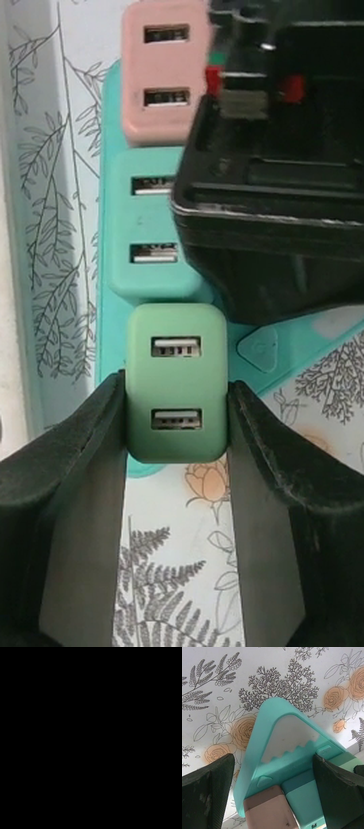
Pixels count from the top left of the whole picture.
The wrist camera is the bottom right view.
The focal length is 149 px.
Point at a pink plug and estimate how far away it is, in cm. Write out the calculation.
Position in the image: (271, 809)
Endpoints: (246, 822), (289, 806)
Span in pixels = sqrt((289 - 246)^2 + (822 - 806)^2) = 46 px
Physical span ≈ 4.0 cm
Depth = focal length * physical span / span in pixels = 149 * 4.0 / 46 = 13.0 cm
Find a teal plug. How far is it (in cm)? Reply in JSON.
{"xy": [305, 801], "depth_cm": 13.2}
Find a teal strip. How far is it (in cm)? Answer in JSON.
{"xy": [293, 761], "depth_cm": 13.9}
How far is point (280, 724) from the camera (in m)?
0.113
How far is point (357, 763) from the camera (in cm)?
14.3
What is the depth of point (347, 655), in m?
0.158
